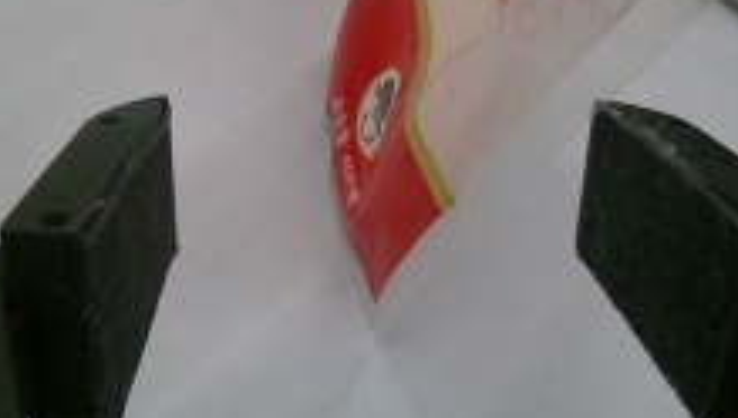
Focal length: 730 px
Say whether the point at column 591, row 160 sits closer to the lens than the point at column 291, row 241 does.
yes
Say whether the point at column 230, row 338 sits closer to the lens than the point at column 129, row 338 does.
no
Say whether the point at column 244, row 362 sits closer to the lens than the point at column 527, row 227 does.
yes
How far does the camera sit from the point at column 112, row 220 (millimetres)?
77 millimetres
Between the point at column 291, row 241 and the point at column 244, row 362, what's the distance (millimetres)?
34 millimetres
